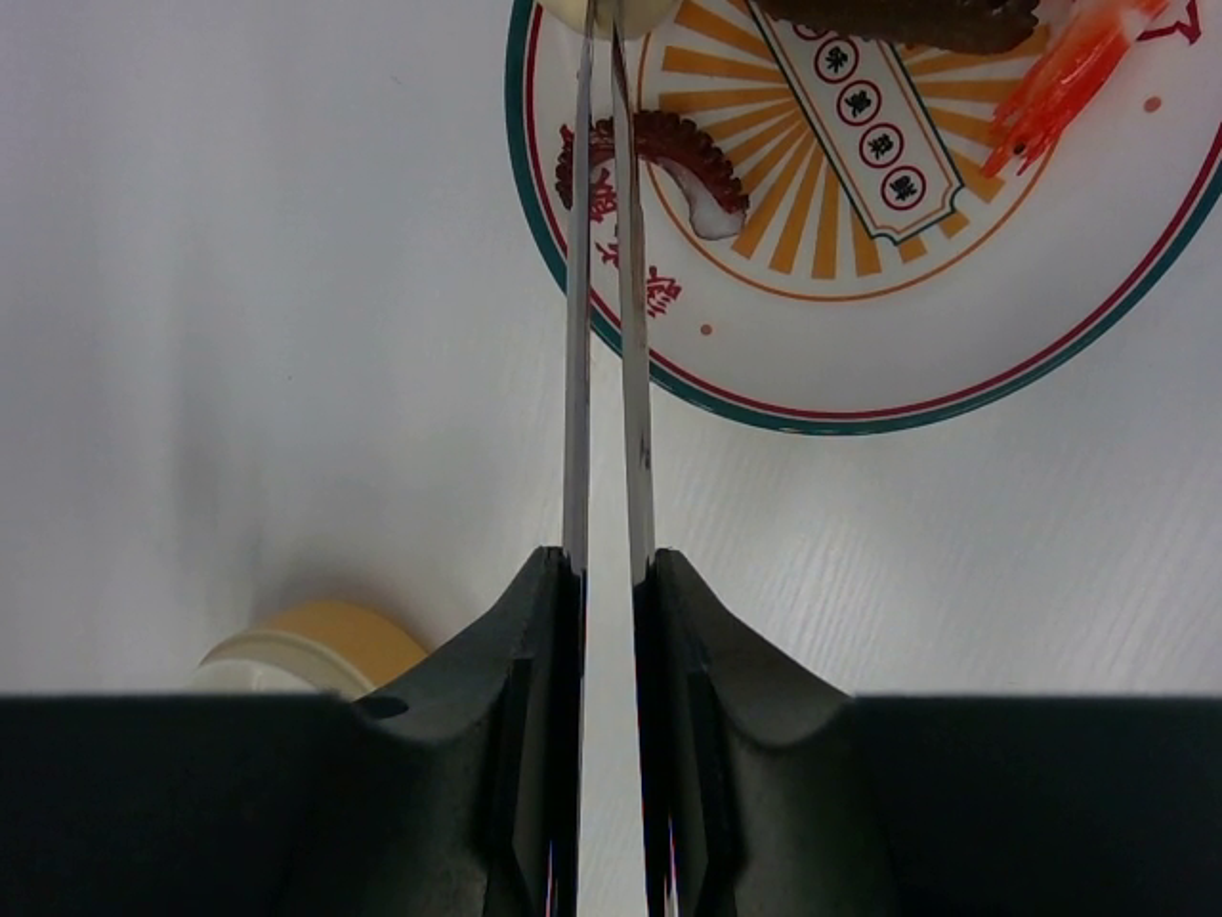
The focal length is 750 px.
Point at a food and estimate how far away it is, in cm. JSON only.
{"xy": [1058, 86], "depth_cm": 19.2}
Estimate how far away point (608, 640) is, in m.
0.294
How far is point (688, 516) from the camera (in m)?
0.271
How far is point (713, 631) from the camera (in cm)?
9.8
